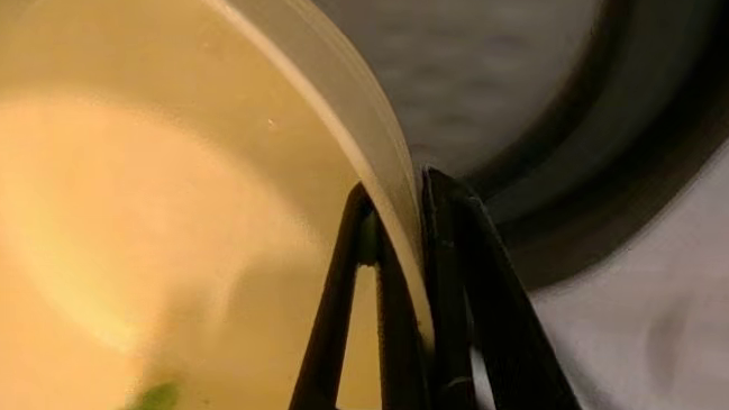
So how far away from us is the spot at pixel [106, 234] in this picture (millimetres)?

193mm

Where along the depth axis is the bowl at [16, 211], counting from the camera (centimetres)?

19.1cm

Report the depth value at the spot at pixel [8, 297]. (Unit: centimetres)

19.3cm

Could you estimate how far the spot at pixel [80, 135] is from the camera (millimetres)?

181mm

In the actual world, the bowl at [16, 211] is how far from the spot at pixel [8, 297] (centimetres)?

2.4cm

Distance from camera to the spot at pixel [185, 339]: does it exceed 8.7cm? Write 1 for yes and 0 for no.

1

